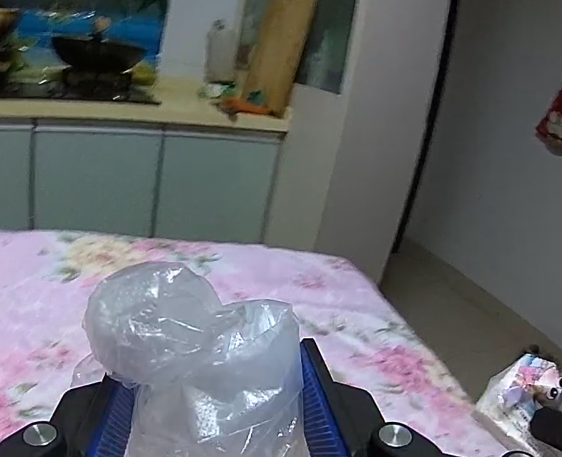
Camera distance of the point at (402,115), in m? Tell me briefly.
The point at (402,115) sits 1.21 metres from the camera.
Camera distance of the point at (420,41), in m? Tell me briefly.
The point at (420,41) sits 1.14 metres from the camera.
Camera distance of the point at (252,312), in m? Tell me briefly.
The point at (252,312) sits 0.11 metres from the camera.
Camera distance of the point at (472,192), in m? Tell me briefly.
The point at (472,192) sits 2.33 metres from the camera.
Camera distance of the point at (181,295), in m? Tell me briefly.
The point at (181,295) sits 0.11 metres from the camera.
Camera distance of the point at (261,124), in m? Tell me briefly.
The point at (261,124) sits 1.32 metres from the camera.
